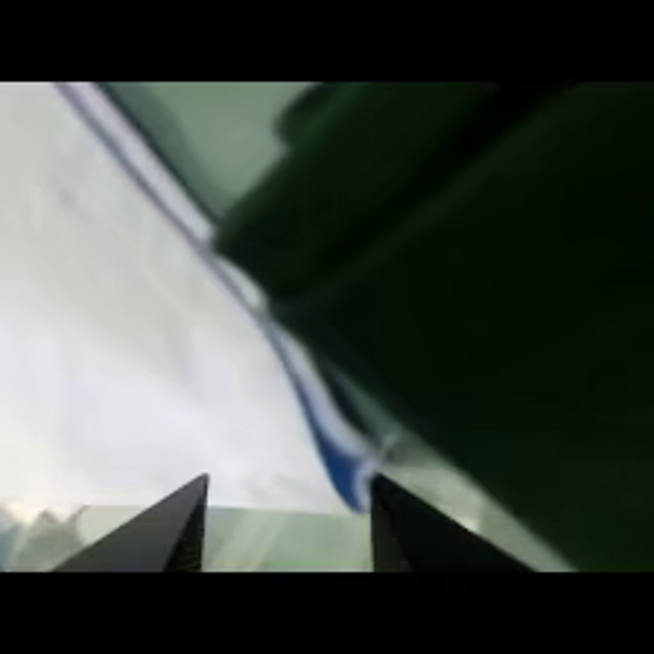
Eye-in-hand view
Operator: Calculate the distance from the surface at <121, 389> to the surface at <372, 491>. Answer in m.
Robot: roughly 0.099 meters
Operator: Of the surface at <24, 275> and the surface at <77, 103>, which sits deeper in the scene?
Robot: the surface at <24, 275>
Operator: Let me check the distance from the surface at <77, 103> to the surface at <197, 494>. Answer in m.
Robot: roughly 0.099 meters
Operator: Of the surface at <121, 389> and the surface at <235, 337>, which lies nearer to the camera?
Robot: the surface at <235, 337>
